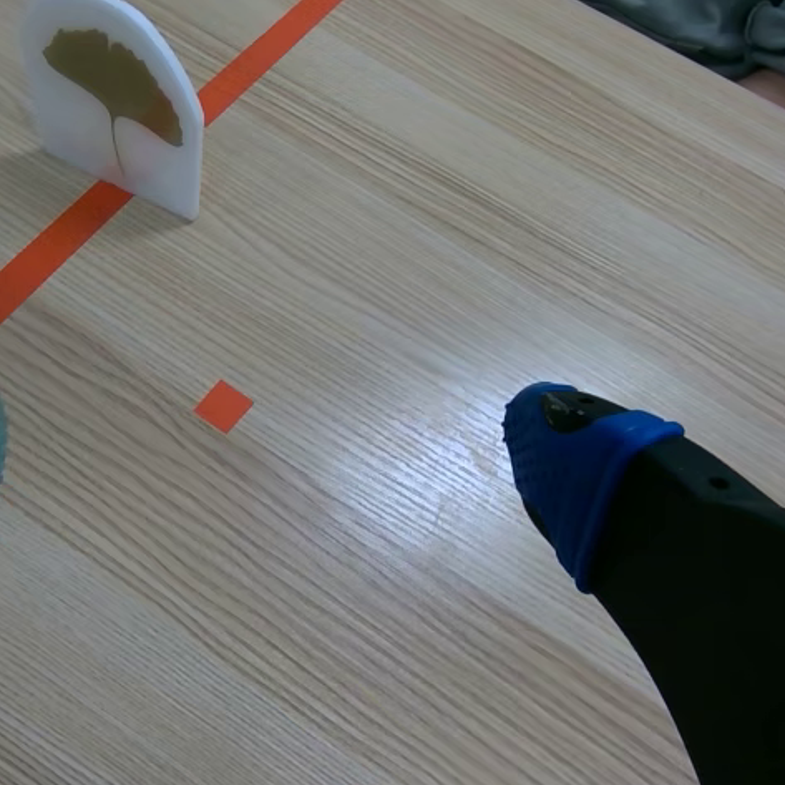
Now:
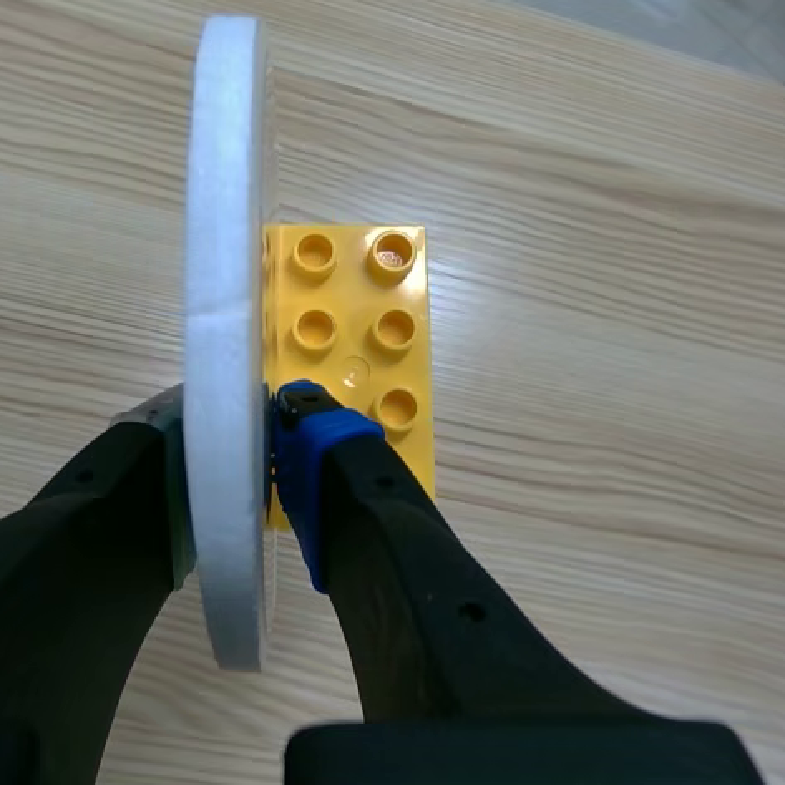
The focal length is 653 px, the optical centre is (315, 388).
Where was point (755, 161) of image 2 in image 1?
out of view
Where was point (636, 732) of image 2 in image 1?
on the gripper
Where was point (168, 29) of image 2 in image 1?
[622, 100]
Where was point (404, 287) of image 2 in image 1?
out of view
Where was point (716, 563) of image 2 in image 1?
out of view
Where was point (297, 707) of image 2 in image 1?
hidden
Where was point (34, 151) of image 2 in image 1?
[537, 143]
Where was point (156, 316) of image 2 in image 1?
[597, 251]
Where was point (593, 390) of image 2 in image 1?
out of view
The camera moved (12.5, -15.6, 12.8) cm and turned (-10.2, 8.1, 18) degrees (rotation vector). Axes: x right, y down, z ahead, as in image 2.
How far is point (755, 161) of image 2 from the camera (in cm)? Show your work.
In image 1: out of view, so can't triangulate
Depth ≈ 30.5 cm
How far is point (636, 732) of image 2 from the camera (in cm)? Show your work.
In image 1: it moves with the camera, so can't triangulate
Depth ≈ 4.4 cm
